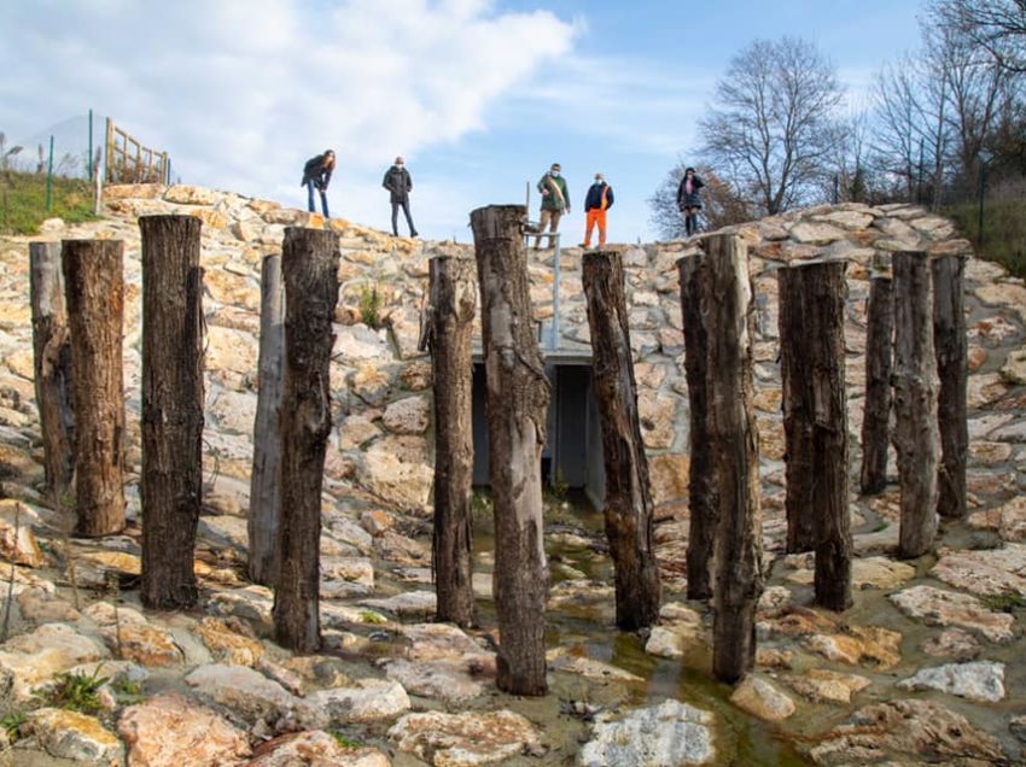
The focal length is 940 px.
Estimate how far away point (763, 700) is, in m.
4.539
